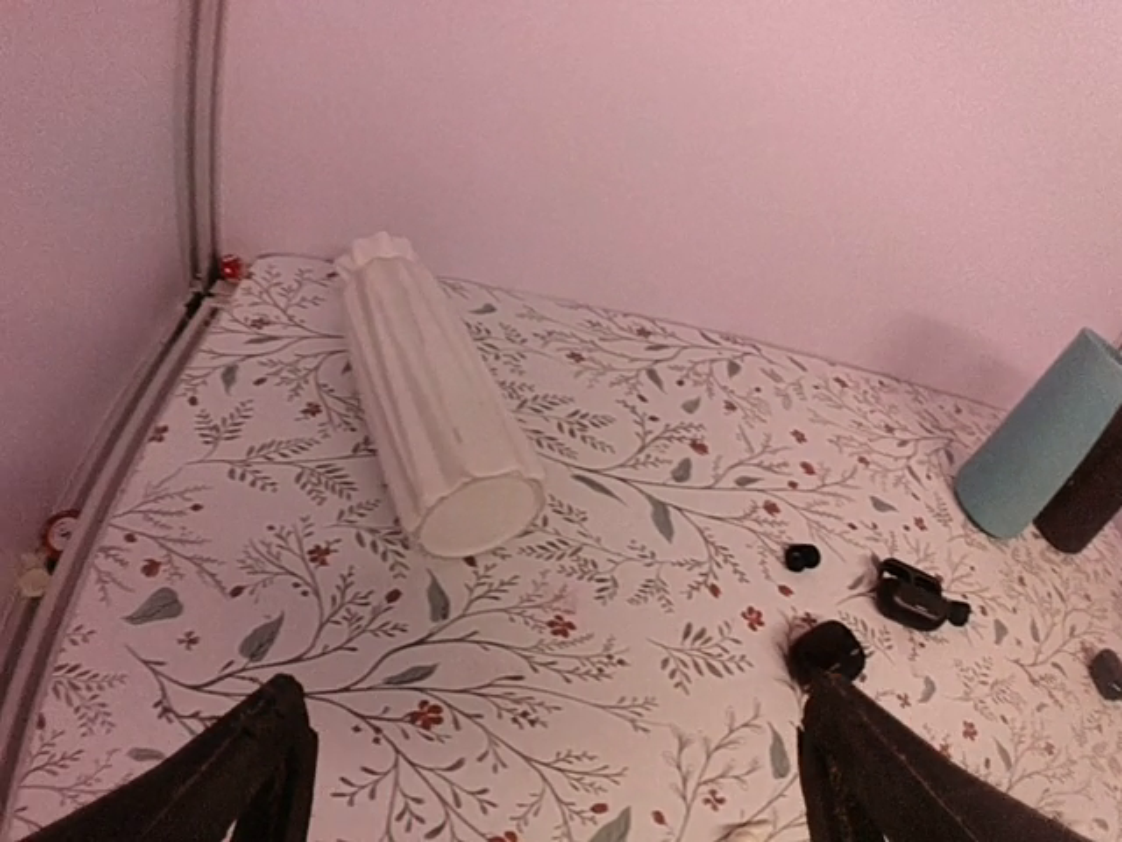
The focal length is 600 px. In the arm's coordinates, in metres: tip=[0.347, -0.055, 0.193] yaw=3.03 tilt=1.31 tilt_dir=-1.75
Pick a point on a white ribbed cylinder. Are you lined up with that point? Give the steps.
White ribbed cylinder: at (461, 465)
Where the gripper would land if it went straight down: below the picture
Offset right in the picture: about -0.017 m
Offset up in the picture: about 0.158 m
Picture right, in the arm's axes = (cos(yaw), sin(yaw)) = (cos(3.03), sin(3.03)) = (-0.994, 0.111)
Picture up, in the arm's axes = (-sin(yaw), cos(yaw)) = (-0.111, -0.994)
Move = offset right * picture right + offset up * picture up = -0.017 * (-0.994, 0.111) + 0.158 * (-0.111, -0.994) = (-0.001, -0.159) m
Target = tip + move = (0.347, -0.055) + (-0.001, -0.159) = (0.346, -0.214) m
Distance to move = sqrt((-0.001)^2 + (-0.159)^2) = 0.159 m
Lined up (within 0.02 m)? 0.159 >= 0.02, so no
